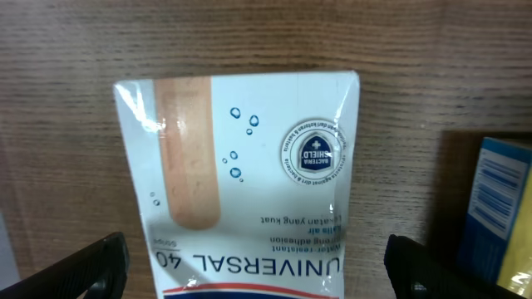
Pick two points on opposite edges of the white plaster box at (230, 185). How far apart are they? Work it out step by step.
Actual size ≈ 7.7 cm
Edges: (134, 185), (349, 185)
Size in the image = 349 − 134 = 215 px
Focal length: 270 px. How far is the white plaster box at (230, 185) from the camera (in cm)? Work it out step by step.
Depth = focal length × actual size ÷ size in the image = 270 × 7.7 ÷ 215 = 9.7 cm
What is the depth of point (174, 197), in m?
0.096
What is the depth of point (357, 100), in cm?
8.6
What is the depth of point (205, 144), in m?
0.090
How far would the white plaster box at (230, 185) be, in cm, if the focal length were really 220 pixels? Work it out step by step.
Depth = focal length × actual size ÷ size in the image = 220 × 7.7 ÷ 215 = 7.9 cm
